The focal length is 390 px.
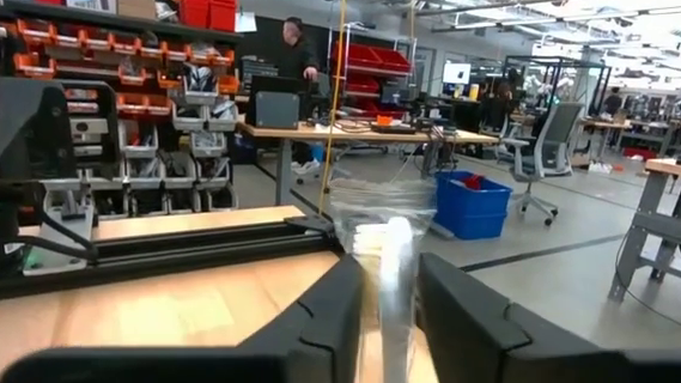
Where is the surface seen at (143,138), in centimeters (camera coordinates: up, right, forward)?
(25.8, -95.9, 190.1)

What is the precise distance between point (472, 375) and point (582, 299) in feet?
8.26

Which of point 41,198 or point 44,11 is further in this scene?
point 44,11

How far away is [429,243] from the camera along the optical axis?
271.8cm

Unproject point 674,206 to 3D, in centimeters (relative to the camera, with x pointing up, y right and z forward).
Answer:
(-8.8, 196.2, 217.7)

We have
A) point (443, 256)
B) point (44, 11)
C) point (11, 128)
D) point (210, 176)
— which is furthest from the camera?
point (443, 256)

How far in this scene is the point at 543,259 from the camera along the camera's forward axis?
261.5 centimetres

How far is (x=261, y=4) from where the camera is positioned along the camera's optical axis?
4733 millimetres

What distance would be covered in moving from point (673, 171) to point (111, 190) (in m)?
2.69

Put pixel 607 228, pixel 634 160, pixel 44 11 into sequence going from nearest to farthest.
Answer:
pixel 44 11 < pixel 607 228 < pixel 634 160

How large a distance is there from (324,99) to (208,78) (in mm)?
907

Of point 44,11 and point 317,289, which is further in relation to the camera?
point 44,11

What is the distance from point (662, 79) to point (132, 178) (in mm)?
6415

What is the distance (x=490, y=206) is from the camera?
9.251ft

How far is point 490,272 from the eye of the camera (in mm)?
2345

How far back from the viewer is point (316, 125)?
2.32 m

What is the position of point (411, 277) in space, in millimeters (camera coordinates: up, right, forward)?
(-25, 21, 111)

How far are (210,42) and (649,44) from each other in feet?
19.18

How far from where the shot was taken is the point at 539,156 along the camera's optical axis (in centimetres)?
330.0

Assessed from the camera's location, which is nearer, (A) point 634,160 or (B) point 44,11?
(B) point 44,11

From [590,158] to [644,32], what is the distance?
175.1 cm

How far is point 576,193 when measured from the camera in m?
4.49

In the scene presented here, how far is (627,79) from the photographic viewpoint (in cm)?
522.0
